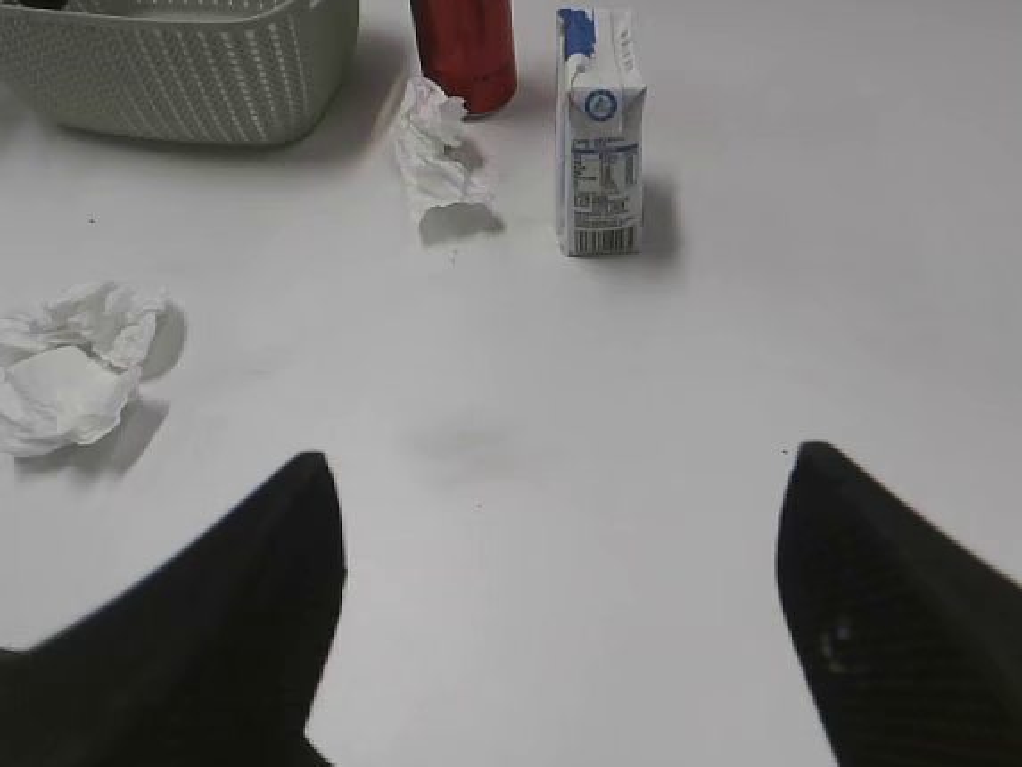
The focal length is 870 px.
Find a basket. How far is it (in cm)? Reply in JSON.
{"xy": [184, 40], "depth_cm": 43.2}
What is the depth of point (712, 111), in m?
0.528
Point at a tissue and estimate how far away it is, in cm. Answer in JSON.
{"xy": [437, 177], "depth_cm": 46.2}
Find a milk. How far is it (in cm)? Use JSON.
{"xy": [600, 79], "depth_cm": 38.4}
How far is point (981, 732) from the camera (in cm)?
7.0
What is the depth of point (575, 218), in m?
0.434
